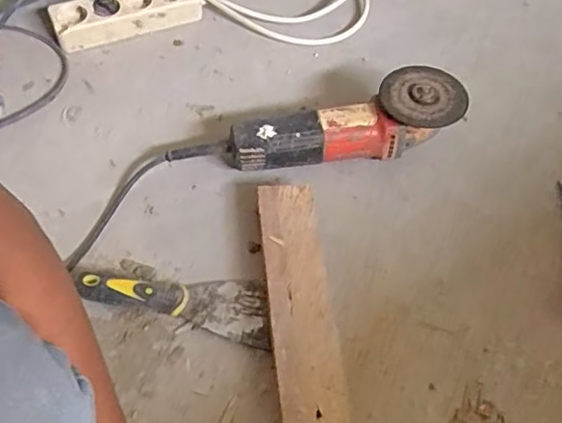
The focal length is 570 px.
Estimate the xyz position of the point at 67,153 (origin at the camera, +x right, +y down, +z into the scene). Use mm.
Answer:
(-250, -69, 684)

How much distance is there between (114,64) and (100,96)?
0.218 feet

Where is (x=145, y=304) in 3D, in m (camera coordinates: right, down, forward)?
(-0.128, 0.089, 0.559)

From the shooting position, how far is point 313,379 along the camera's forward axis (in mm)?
495

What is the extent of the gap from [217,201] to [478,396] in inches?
13.43

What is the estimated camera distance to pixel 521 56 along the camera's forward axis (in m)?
0.806

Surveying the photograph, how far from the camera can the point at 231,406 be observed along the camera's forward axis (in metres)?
0.523

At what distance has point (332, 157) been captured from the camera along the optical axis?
667 mm

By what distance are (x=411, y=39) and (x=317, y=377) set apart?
542mm

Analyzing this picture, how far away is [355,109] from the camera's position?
0.645 meters

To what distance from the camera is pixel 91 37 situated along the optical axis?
30.69 inches

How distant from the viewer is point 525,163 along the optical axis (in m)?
0.703

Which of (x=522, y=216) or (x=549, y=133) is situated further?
(x=549, y=133)

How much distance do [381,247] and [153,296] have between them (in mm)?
242

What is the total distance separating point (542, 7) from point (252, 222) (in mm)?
648

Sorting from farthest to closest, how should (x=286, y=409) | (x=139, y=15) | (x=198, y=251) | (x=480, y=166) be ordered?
1. (x=139, y=15)
2. (x=480, y=166)
3. (x=198, y=251)
4. (x=286, y=409)

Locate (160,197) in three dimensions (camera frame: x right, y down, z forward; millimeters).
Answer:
(-135, -17, 651)

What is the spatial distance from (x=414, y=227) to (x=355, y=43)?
1.134 feet

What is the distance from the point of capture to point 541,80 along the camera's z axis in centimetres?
78.2

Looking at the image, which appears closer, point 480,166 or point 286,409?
point 286,409

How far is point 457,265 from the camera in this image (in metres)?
0.604

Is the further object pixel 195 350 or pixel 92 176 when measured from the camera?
pixel 92 176

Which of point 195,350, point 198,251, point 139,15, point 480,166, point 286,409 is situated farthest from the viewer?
point 139,15
